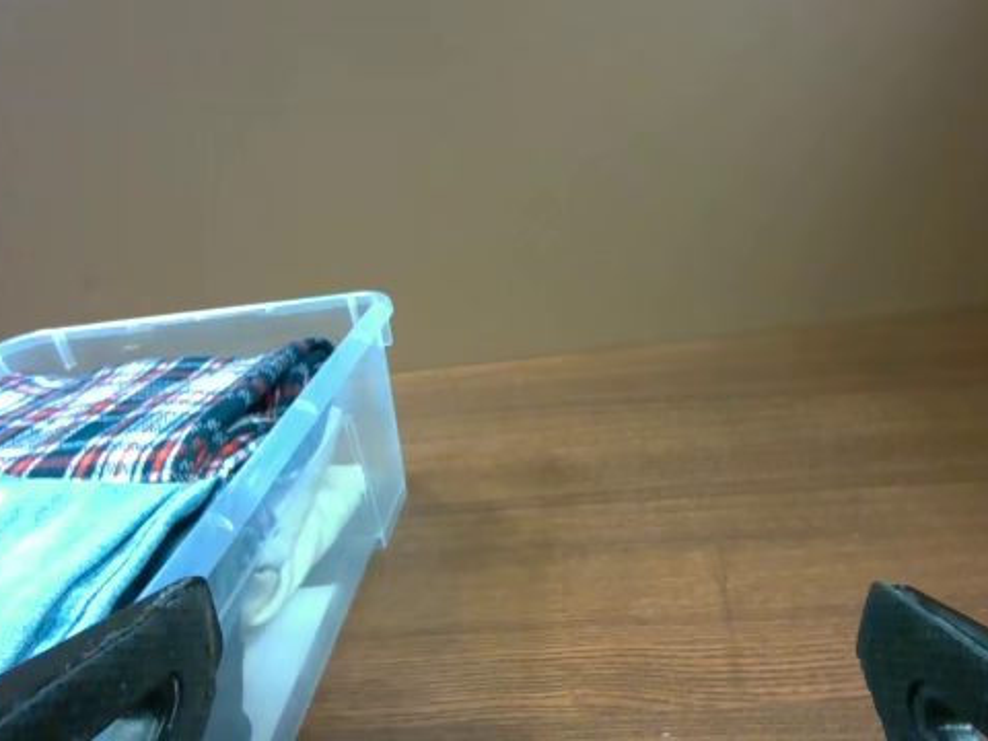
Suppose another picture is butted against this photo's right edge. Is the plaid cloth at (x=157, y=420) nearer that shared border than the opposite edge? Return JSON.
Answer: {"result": "no"}
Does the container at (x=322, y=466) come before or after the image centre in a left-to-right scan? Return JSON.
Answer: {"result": "before"}
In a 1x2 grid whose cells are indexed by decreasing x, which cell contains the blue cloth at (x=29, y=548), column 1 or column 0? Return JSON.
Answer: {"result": "column 1"}
